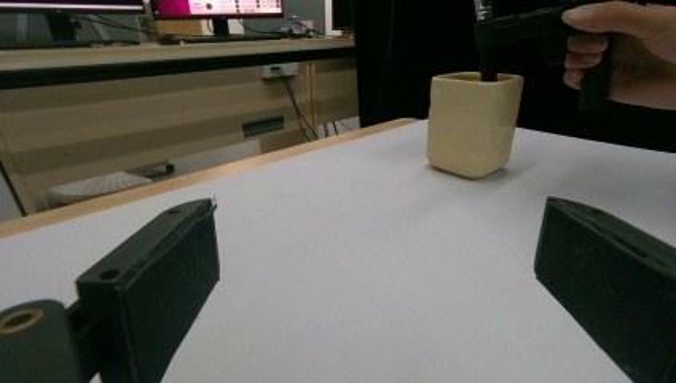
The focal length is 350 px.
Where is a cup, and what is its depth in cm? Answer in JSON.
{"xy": [472, 104], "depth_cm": 36.4}
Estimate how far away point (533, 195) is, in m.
0.360
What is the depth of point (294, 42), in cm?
137.1
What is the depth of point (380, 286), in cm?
23.9
